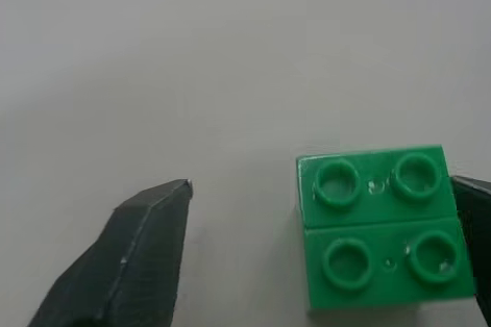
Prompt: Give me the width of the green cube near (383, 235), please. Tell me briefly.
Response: Around 3 cm across.

